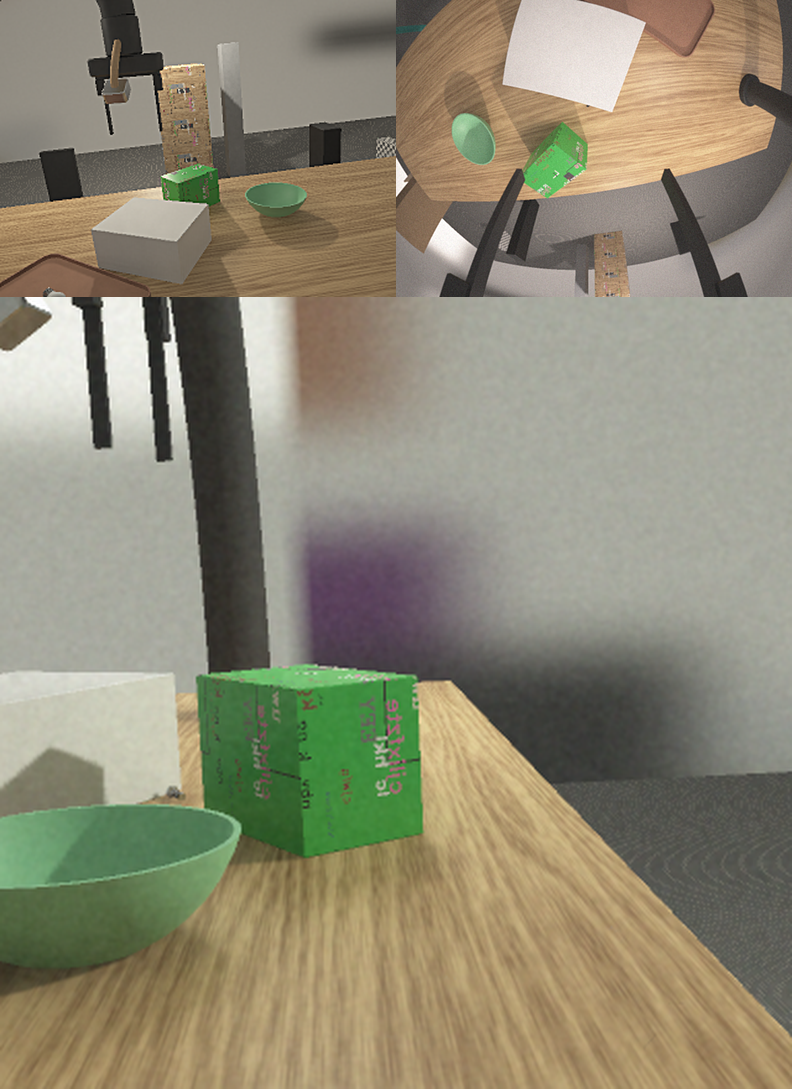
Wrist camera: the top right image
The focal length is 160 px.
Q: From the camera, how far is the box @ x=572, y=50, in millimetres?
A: The depth is 187 millimetres.
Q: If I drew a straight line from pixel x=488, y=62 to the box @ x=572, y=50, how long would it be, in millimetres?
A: roughly 208 millimetres
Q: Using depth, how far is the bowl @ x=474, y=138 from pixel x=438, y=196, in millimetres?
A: Somewhere around 564 millimetres.
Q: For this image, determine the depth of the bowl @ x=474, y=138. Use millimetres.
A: It's roughly 343 millimetres from the lens.
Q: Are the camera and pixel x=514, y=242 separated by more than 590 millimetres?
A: Yes.
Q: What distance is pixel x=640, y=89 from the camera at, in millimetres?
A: Approximately 294 millimetres.
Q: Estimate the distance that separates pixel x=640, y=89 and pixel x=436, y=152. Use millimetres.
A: 659 millimetres or so.
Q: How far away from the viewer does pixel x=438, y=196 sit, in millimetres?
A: 512 millimetres.
